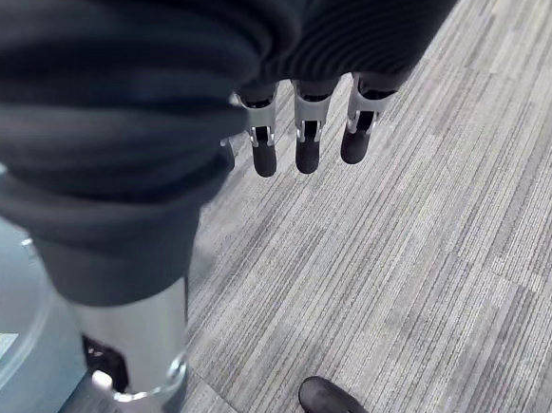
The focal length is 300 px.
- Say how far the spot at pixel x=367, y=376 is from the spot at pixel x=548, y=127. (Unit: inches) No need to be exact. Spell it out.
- twenty-five inches
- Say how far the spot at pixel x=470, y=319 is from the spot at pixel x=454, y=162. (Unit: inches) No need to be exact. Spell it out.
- twelve inches
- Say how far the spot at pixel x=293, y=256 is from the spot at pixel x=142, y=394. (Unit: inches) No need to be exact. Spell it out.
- twenty-two inches
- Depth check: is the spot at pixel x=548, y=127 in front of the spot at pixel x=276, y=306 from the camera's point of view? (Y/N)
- N
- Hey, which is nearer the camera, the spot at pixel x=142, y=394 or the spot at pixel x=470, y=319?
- the spot at pixel x=142, y=394
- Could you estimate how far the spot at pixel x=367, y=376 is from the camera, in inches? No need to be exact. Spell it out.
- twenty inches
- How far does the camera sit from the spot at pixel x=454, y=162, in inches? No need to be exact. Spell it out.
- twenty-six inches
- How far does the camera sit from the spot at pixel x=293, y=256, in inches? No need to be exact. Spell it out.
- twenty-four inches
